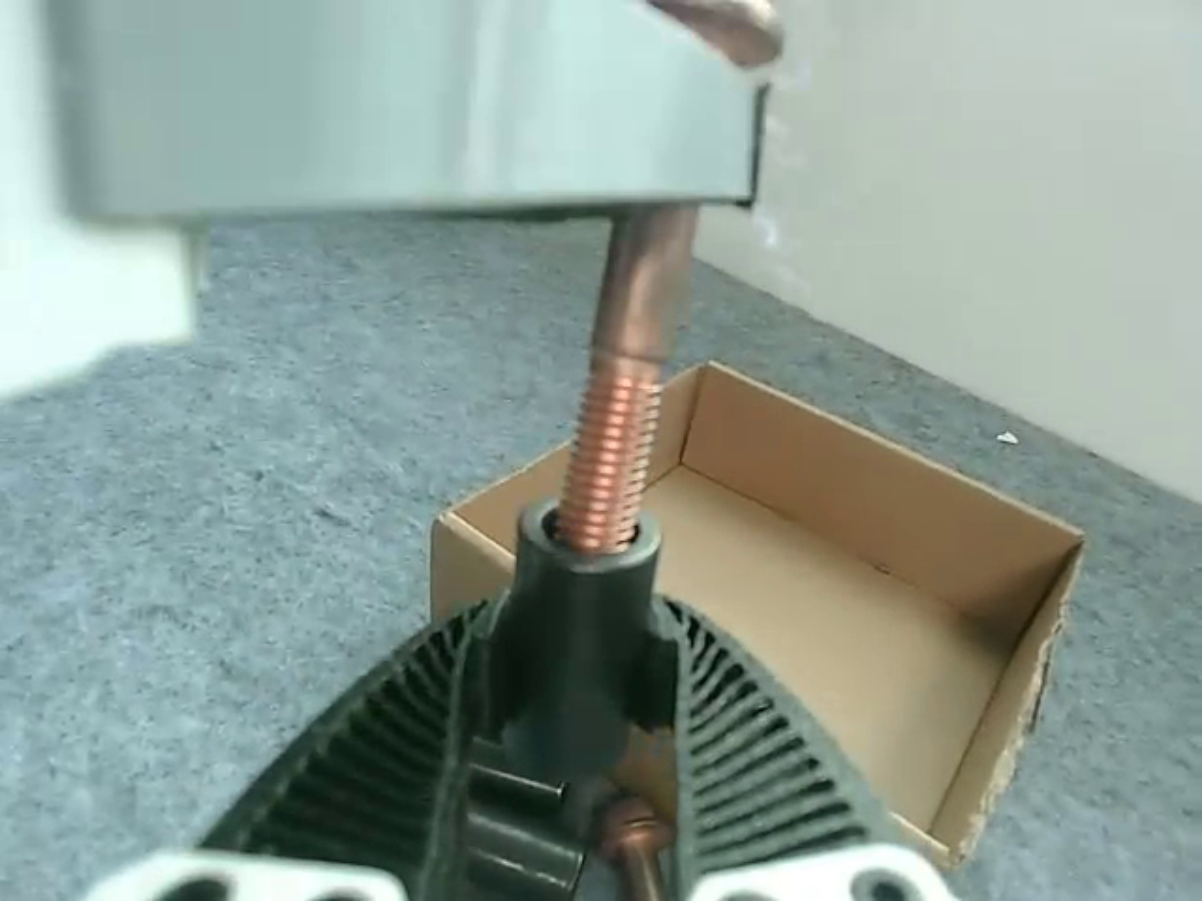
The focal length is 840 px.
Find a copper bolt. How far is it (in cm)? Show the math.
Pixel: (631, 834)
Endpoints: (601, 849), (660, 849)
Size in pixels = 660 − 601 = 59 px
Real size ≈ 1.5 cm
Distance from the camera = focal length × real size / size in pixels = 840 × 1.5 / 59 = 21.4 cm
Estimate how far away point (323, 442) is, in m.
0.349
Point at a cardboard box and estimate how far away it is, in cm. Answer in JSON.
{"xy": [898, 592], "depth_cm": 32.0}
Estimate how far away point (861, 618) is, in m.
0.306
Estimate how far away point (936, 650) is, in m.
0.298
